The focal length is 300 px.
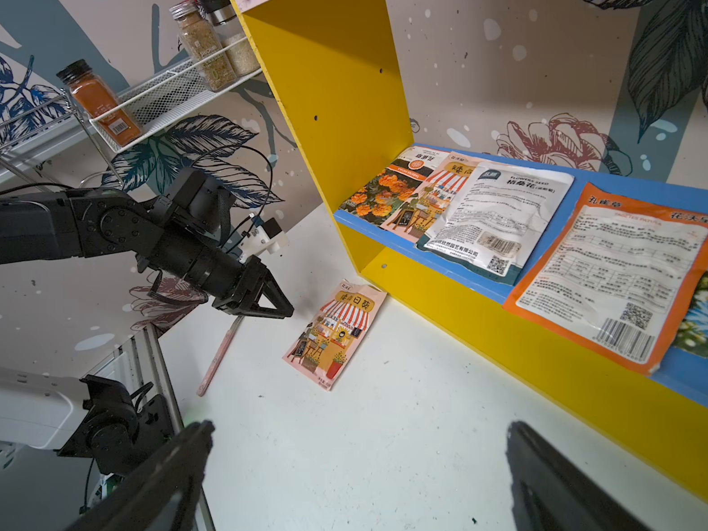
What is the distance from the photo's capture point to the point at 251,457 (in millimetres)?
420

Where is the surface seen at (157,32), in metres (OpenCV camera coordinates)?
(-0.349, -0.385, 0.535)

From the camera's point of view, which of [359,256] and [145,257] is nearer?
[145,257]

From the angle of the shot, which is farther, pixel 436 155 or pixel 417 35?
pixel 417 35

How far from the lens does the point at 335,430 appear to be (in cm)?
40.6

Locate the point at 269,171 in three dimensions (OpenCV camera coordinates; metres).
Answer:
(-0.209, -0.217, 0.746)

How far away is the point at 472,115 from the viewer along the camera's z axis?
63.4 centimetres

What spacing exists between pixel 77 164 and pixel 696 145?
38.13 inches

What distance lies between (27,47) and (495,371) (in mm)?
801

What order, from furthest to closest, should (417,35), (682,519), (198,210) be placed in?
(417,35) > (198,210) > (682,519)

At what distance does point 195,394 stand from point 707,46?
2.774ft

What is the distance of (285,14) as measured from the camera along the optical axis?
330 millimetres

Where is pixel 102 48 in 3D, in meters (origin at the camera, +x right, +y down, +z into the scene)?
(-0.419, -0.336, 0.502)

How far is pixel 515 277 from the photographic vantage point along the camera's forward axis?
0.289 m

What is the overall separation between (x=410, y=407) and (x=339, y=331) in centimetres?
16.2

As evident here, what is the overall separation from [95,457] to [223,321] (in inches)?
11.01

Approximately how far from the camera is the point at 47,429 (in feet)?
1.093

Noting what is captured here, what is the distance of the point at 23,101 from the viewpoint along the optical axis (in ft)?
1.542

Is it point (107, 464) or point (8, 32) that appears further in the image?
point (8, 32)

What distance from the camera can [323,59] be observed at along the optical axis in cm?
37.8

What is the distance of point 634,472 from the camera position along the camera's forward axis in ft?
0.946

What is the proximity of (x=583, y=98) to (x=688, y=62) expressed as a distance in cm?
11.7

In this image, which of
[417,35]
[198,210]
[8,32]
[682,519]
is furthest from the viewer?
[417,35]
